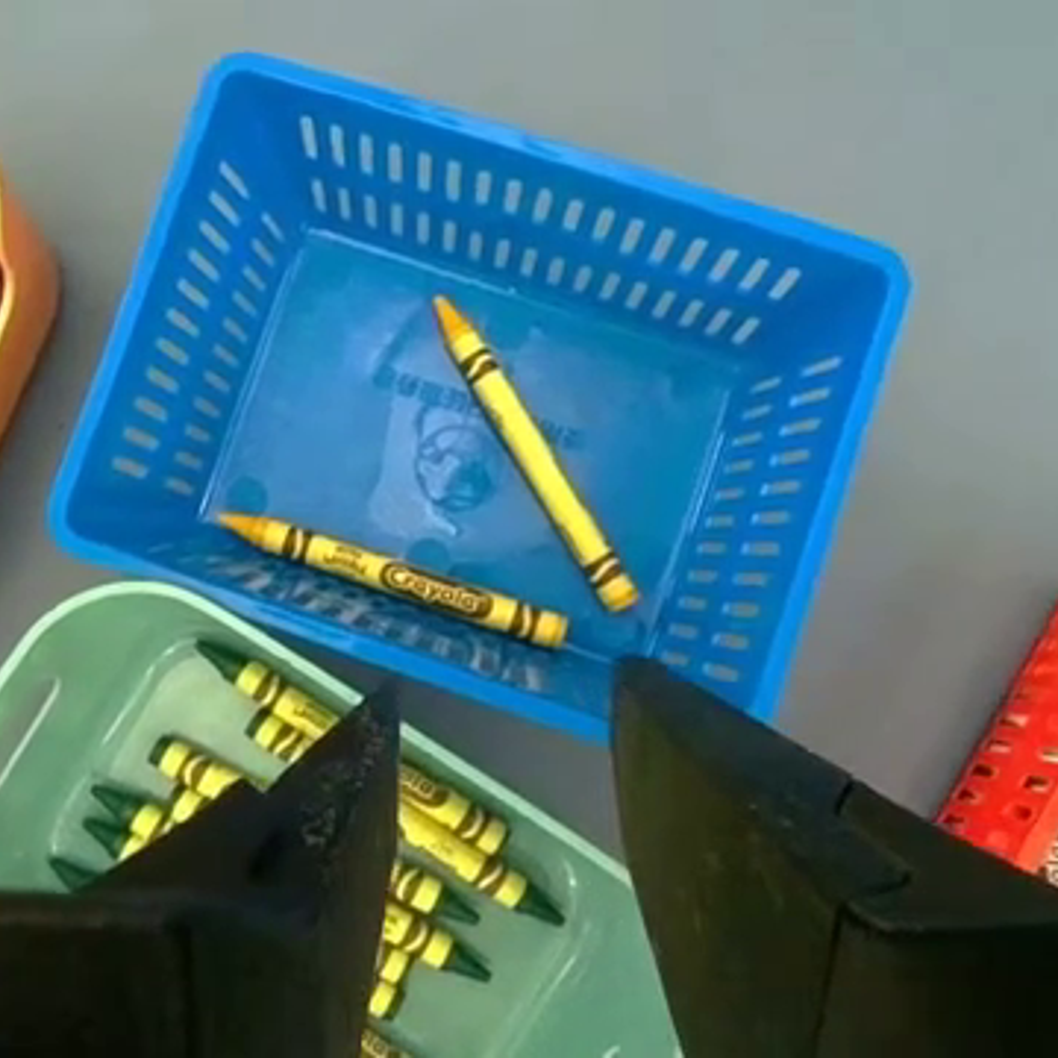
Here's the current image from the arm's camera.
### To hold on to the blue basket located at <689, 318> for as long as possible while panning, which way should the camera go, right or left?
right

### If the camera pans steadily, which direction, right or left, keeps the pale green tray located at <107, 686> in view the longest?
left

